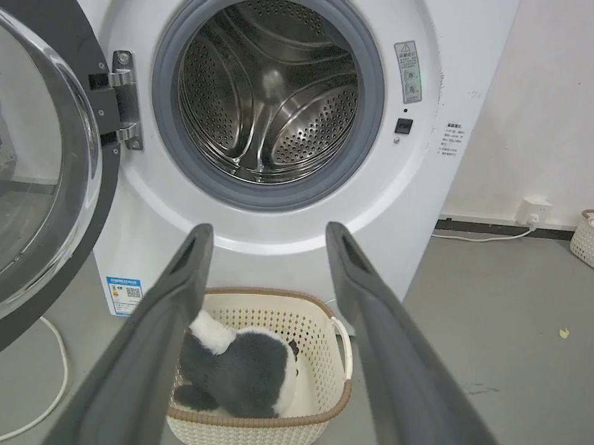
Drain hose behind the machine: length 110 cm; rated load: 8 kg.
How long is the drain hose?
The drain hose is 110 cm long.
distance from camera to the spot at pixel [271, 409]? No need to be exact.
465 mm.
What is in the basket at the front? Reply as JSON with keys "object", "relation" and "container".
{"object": "grey and white plush item", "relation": "in", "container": "basket"}
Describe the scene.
A white front-loading washing machine stands with its round door open, showing an empty metal drum. In front of it, a cream basket with a brown rim holds a fluffy grey and white item. Two dark gripper fingers reach in from the bottom of the view.
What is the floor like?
The floor is smooth and plain grey.
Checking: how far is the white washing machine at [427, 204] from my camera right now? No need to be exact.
Its depth is about 504 mm.
